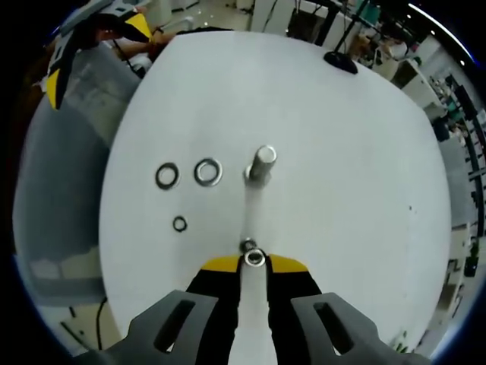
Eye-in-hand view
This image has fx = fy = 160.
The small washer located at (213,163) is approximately 1.4 inches in width.
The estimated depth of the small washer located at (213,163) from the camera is 7.8 inches.
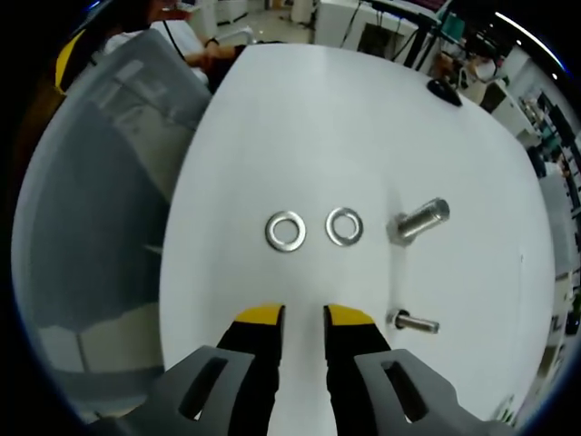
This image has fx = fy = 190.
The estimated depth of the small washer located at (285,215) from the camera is 6.8 inches.
